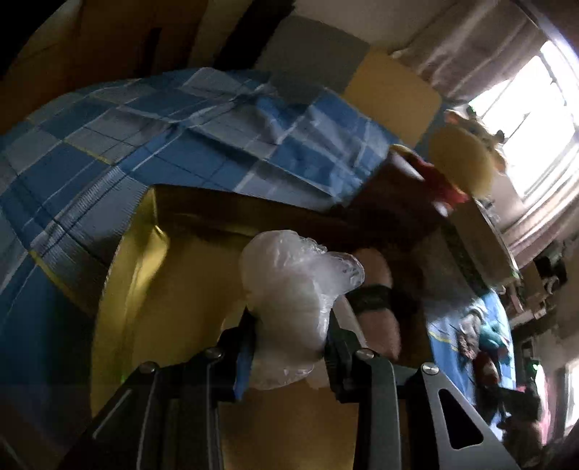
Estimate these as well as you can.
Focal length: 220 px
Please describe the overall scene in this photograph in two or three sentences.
A black gripper reaches over an open brown box and is positioned around a crumpled, whitish, translucent bag-like item. The box rests on a surface covered with a blue checked cloth, and a pinkish object with a dark band lies inside it. Further objects are clustered on the right side, near a bright window with curtains.
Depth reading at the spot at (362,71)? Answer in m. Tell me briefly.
It's 0.617 m away.
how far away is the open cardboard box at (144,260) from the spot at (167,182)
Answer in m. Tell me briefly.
Roughly 0.112 m.
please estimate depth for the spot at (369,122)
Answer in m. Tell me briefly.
It's roughly 0.599 m from the lens.
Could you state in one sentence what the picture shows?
The picture shows a black gripper at a whitish, crumpled plastic-like item above an open brown box on a blue checked cloth.
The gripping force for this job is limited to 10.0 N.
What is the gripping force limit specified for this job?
10.0 N
